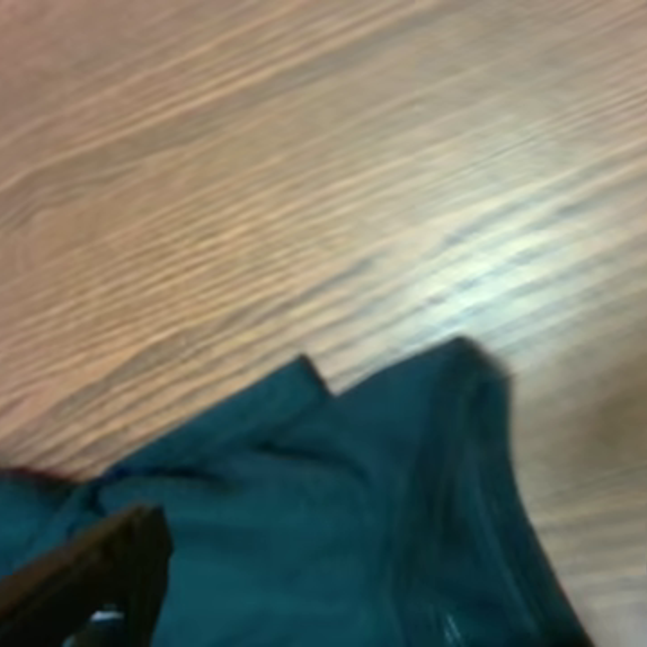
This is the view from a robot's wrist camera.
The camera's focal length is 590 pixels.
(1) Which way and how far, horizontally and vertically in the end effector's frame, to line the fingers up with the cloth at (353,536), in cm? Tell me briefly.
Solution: You'd move 2.4 cm left and 11.1 cm down.
